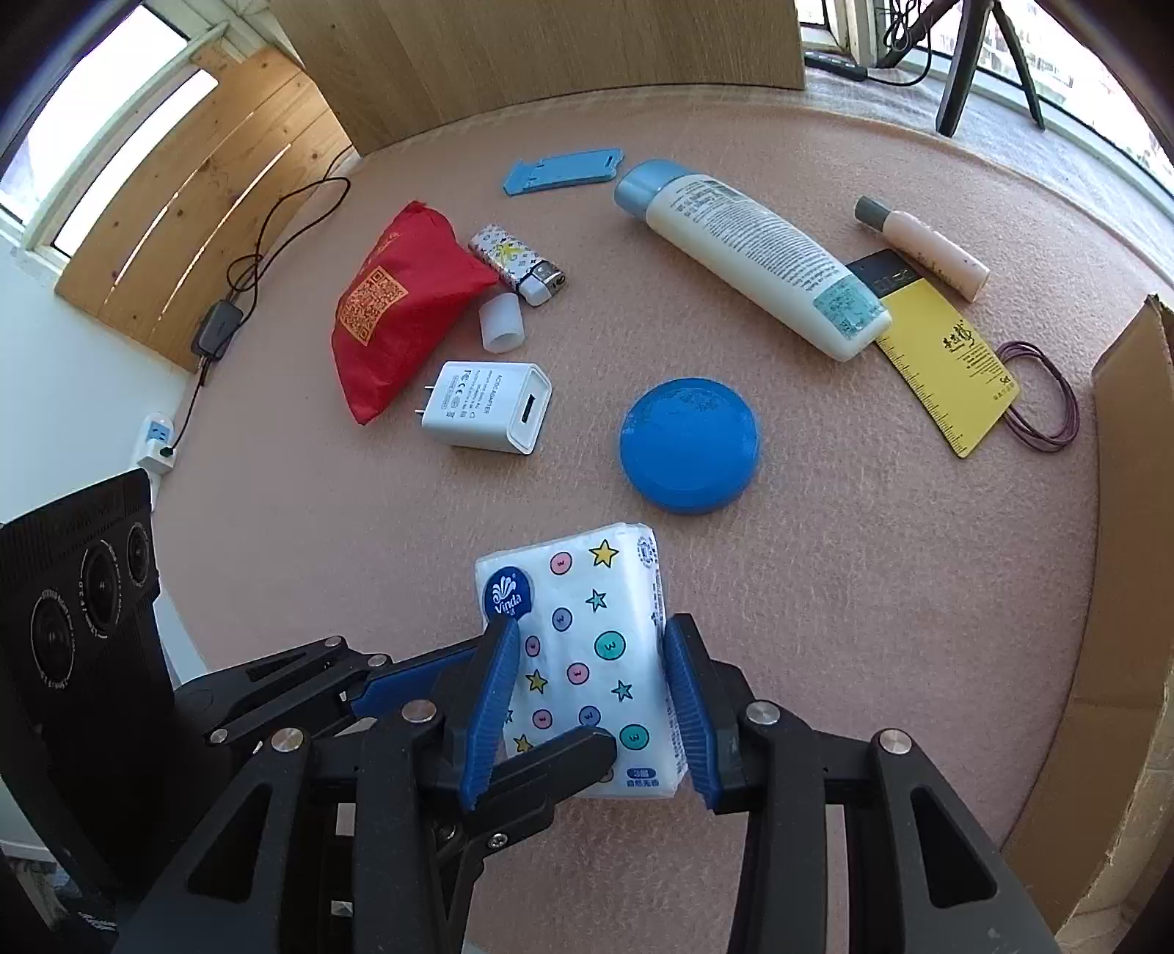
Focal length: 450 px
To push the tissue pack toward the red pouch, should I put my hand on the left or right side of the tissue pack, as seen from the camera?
Right
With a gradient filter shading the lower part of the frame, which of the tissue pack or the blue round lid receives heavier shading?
The tissue pack
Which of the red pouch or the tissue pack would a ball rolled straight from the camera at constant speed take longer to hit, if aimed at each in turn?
The red pouch
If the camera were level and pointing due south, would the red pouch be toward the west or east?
East
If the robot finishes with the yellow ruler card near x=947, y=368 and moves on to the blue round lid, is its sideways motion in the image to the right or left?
Left
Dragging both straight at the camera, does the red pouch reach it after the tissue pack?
Yes
